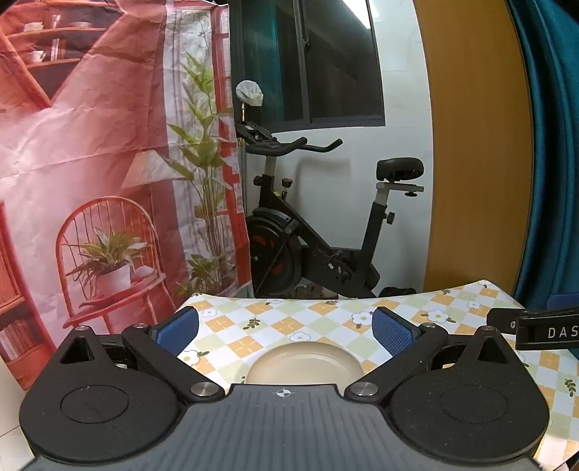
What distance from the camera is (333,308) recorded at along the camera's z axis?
24.78 inches

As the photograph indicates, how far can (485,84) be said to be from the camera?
0.472 metres

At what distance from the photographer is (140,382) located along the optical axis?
5.5 centimetres

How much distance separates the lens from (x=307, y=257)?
1366mm

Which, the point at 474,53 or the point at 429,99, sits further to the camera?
the point at 429,99

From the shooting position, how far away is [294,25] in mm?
1353

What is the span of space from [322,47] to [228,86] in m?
0.698

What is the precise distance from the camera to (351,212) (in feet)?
4.718

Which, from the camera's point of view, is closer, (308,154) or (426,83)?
(426,83)

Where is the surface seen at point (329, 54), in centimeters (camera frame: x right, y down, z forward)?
(26.4, -113.1, 130.5)

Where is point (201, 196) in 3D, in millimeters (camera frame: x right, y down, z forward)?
(-352, -204, 1091)

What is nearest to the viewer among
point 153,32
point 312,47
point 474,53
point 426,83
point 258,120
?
point 474,53

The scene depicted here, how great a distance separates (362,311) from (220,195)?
837mm

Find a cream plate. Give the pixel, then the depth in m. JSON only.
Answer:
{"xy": [304, 366], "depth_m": 0.446}

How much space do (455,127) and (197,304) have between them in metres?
0.844

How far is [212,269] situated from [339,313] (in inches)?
29.06

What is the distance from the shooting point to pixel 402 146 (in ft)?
3.863

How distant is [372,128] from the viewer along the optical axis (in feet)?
4.025
